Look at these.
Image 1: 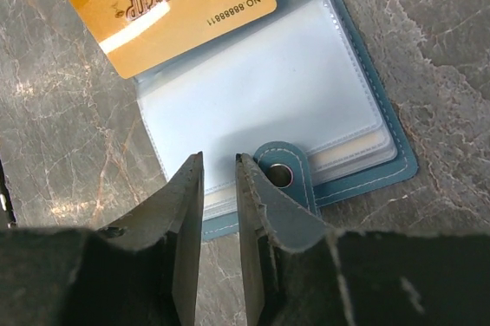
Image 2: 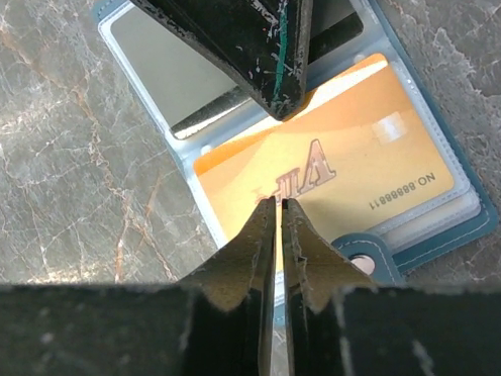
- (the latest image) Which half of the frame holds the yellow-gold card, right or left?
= right
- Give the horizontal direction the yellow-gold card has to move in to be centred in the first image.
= right
